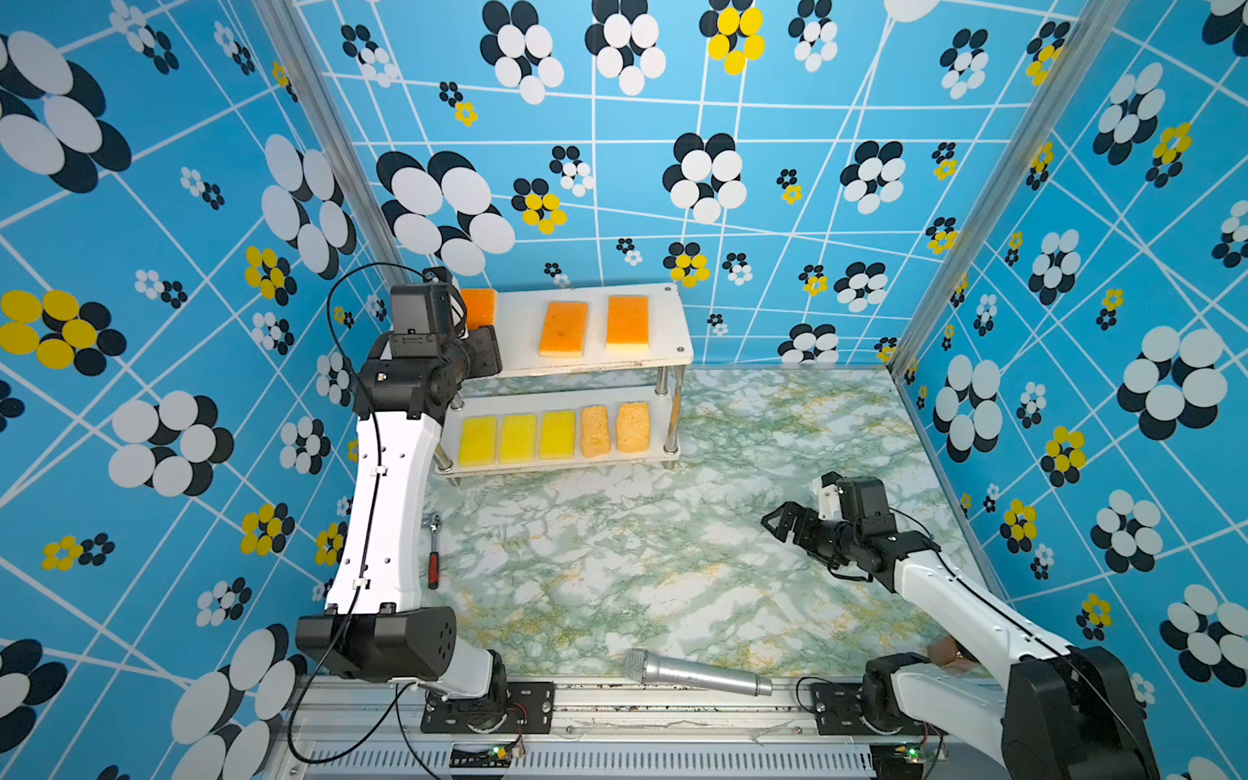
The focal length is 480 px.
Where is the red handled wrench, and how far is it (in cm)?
(433, 557), 90.5 cm
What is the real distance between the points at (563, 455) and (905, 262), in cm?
84.5
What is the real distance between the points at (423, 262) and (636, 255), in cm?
46.3
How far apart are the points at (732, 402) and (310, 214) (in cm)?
90.4
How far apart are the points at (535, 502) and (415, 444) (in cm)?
56.3
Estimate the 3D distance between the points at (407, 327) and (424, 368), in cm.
6.4
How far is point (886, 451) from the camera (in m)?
1.062
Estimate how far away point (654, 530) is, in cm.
95.1
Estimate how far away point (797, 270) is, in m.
1.063
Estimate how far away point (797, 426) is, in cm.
111.3
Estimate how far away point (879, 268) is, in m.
1.043
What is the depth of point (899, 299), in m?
1.106
